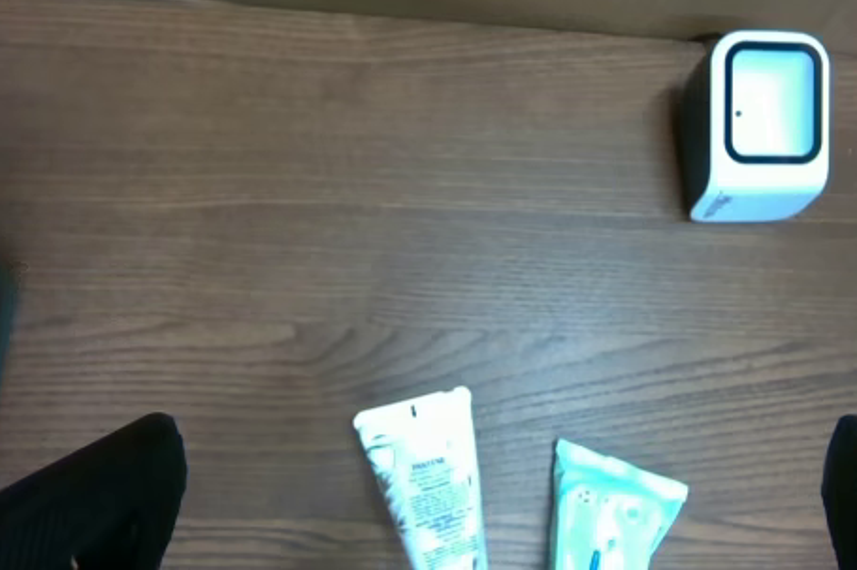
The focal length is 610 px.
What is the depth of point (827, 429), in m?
0.443
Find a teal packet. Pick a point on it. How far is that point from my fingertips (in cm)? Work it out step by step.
Where the fingertips would meet: pixel (487, 449), depth: about 9.5 cm
Teal packet: pixel (618, 503), depth: about 38.7 cm
Forward = object depth - fingertip depth = 38.7 - 9.5 = 29.2 cm
Right of the fingertips: about 8.1 cm
Down from the fingertips: about 13.8 cm
Distance = sqrt(forward^2 + right^2 + down^2) = sqrt(29.2^2 + 8.1^2 + 13.8^2) = 33.3 cm
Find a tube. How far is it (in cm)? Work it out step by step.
Location: (413, 431)
Edges: (380, 488), (478, 477)
Apparent size = sqrt((478 - 380)^2 + (488 - 477)^2) = 99 px
Physical size: about 6.0 cm
Depth = focal length * physical size / apparent size = 610 * 6.0 / 99 = 37.0 cm
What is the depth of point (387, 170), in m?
0.461
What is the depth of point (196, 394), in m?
0.398
